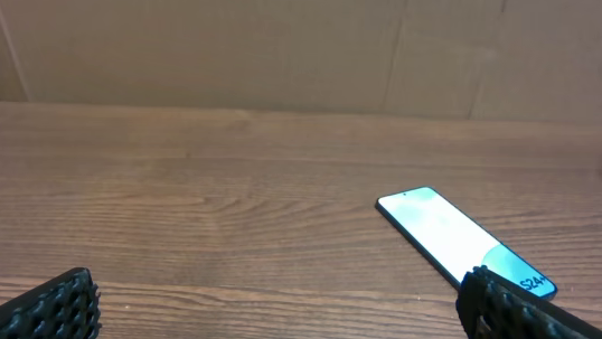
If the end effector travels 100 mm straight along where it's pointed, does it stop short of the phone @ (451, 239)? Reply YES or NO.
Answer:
YES.
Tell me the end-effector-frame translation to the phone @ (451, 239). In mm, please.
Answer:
The TCP reaches the phone @ (451, 239) after a tool-frame translation of 170 mm to the right, 145 mm down and 203 mm forward.
